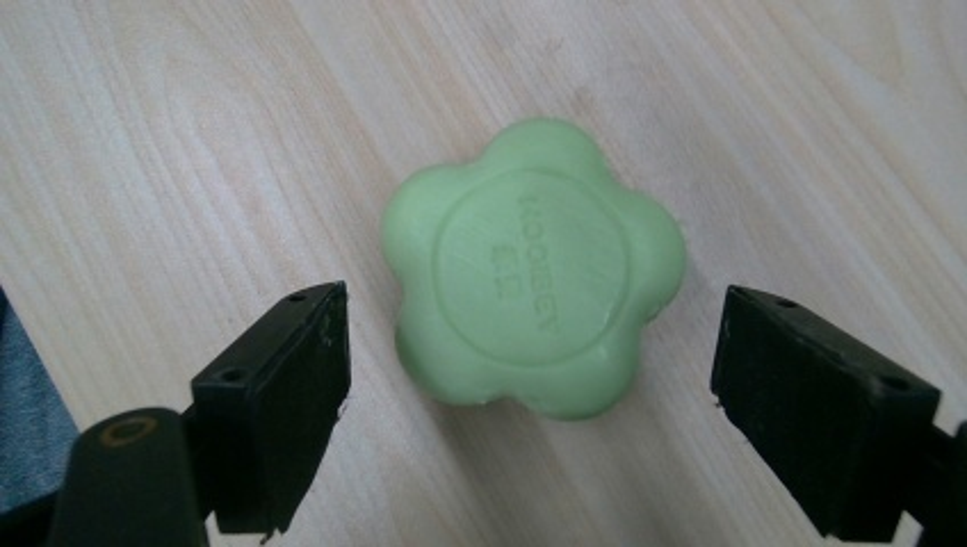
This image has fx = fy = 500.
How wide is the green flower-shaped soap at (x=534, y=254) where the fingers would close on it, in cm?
roughly 6.1 centimetres

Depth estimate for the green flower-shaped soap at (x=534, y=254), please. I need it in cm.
roughly 9.9 centimetres

